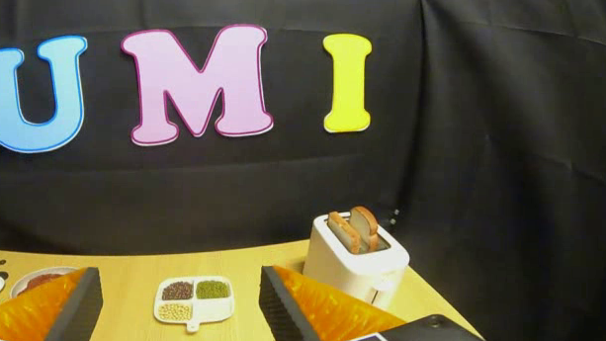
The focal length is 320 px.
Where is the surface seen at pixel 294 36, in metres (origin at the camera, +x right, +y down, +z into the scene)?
(-0.001, -0.392, 0.778)

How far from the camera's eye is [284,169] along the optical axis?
0.869 m

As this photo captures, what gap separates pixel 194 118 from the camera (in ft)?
2.400

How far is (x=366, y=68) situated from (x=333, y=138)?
25.3cm

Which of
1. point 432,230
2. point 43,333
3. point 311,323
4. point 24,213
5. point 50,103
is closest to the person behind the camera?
point 43,333

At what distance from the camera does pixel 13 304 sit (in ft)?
0.241

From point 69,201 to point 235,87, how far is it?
1.799 feet

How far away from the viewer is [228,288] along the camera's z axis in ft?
2.090

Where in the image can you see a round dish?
[40, 281]

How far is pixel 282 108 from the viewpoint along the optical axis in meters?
0.817

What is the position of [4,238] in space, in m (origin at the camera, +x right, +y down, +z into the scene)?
(-0.840, 0.268, 0.633)

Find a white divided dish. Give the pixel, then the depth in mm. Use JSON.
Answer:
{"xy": [192, 299], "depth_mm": 582}

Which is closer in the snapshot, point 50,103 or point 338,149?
point 50,103

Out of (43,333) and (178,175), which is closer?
(43,333)

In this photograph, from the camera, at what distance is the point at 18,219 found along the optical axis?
62.4cm

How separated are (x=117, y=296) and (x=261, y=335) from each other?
0.328 metres

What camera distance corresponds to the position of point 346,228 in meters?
0.545

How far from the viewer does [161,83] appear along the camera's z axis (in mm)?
675

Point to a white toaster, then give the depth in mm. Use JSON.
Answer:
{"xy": [350, 263], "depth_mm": 474}

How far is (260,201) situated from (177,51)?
490 mm
